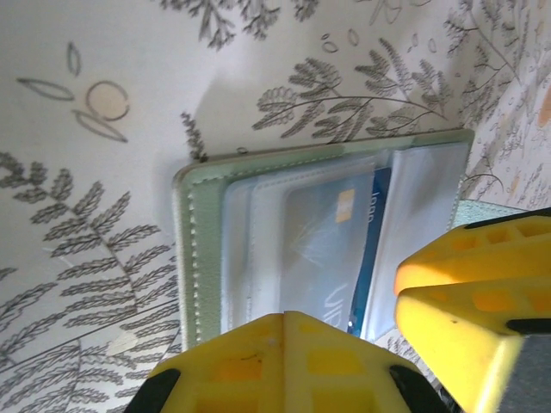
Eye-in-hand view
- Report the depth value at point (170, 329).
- about 3.6 inches
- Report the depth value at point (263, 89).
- about 3.4 inches
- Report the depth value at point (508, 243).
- about 4.7 inches
